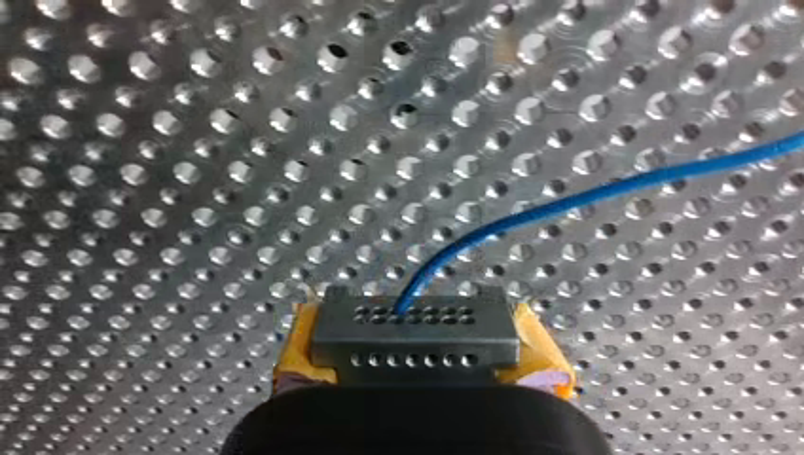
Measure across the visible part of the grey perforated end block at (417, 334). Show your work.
Real size ≈ 4.0 cm
Opposite edges: (313, 334), (516, 334)
Size in the image = 516 - 313 = 203 px
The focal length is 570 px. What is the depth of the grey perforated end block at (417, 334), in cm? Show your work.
Distance from the camera = focal length · real size / size in the image = 570 · 4.0 / 203 = 11.2 cm
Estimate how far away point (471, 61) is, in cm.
17.1
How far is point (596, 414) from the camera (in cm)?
28.7
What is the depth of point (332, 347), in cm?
11.0
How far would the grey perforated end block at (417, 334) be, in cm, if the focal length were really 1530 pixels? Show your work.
Distance from the camera = focal length · real size / size in the image = 1530 · 4.0 / 203 = 30.1 cm
